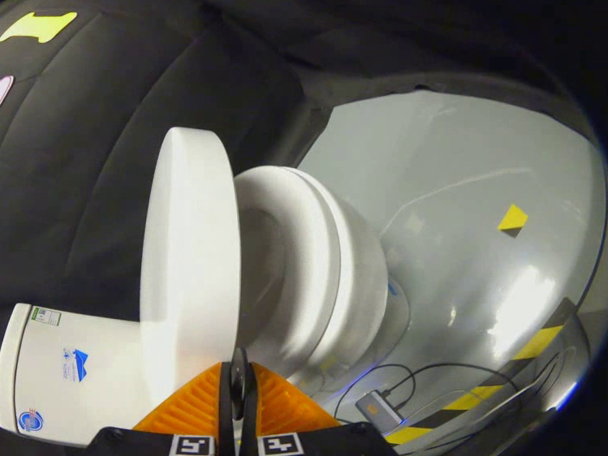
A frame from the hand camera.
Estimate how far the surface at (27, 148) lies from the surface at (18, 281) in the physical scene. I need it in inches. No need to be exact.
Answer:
roughly 22 inches
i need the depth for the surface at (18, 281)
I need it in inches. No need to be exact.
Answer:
roughly 20 inches
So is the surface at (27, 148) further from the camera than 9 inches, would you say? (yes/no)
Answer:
yes
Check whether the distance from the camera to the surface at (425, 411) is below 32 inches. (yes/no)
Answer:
yes
